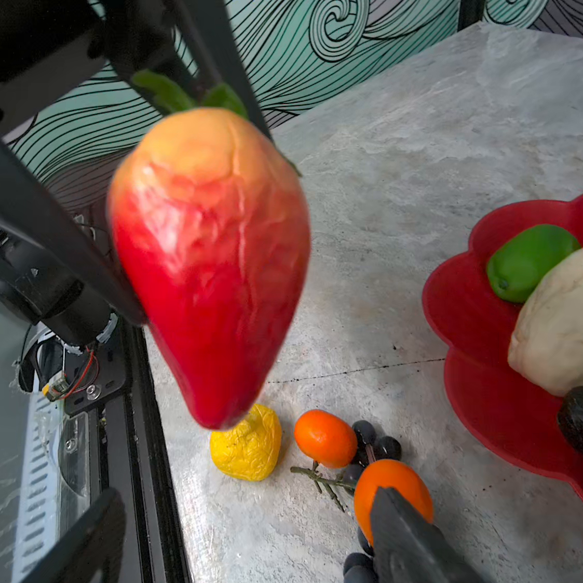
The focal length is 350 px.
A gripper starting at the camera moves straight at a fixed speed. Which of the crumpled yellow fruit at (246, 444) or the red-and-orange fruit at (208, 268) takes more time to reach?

the crumpled yellow fruit

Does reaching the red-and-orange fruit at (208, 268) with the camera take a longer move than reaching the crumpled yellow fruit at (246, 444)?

no

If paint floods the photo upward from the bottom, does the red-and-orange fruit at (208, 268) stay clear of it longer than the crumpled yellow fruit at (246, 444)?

yes

